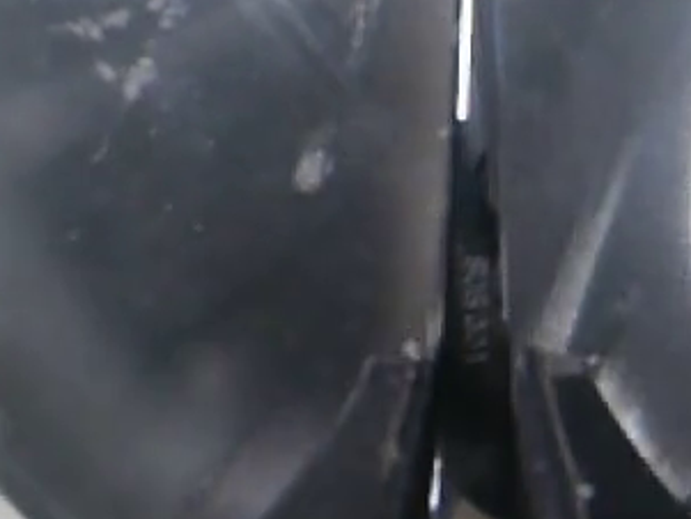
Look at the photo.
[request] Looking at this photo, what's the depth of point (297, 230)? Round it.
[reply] roughly 15 centimetres
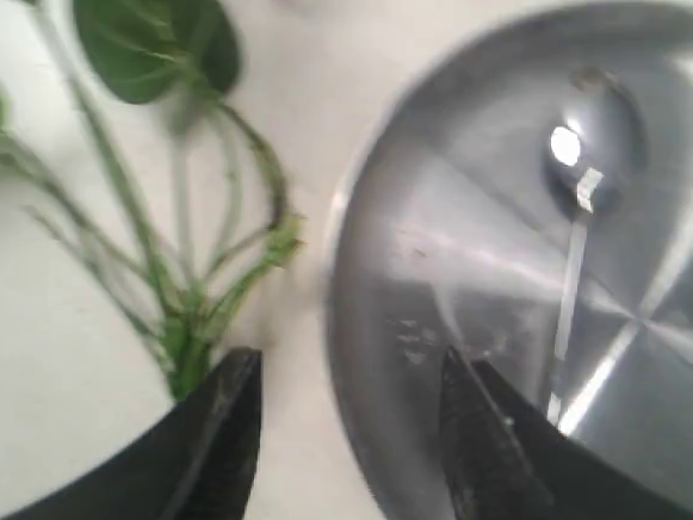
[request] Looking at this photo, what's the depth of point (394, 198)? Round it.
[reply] roughly 24 centimetres
